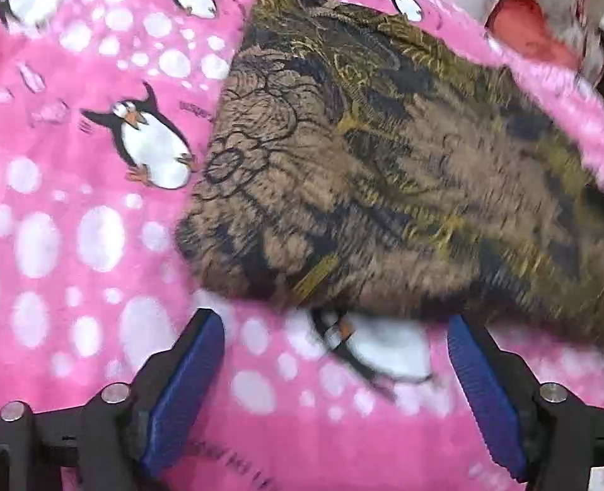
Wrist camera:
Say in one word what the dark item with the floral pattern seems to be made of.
Fabric

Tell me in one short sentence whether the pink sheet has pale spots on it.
Yes, the pink sheet has pale spots on it.

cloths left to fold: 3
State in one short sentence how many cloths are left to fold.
There are 3 cloths left to fold.

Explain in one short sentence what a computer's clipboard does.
It temporarily holds copied or cut data so that it can be pasted elsewhere.

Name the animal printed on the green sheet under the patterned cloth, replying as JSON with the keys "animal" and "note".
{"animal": "penguin", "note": "The sheet is pink, not green."}

Please report the distance between the lens and the point at 141,0. Use m.
0.186 m.

Quick one: the point at 309,354 or the point at 560,26, which is farther out from the camera?
The point at 560,26.

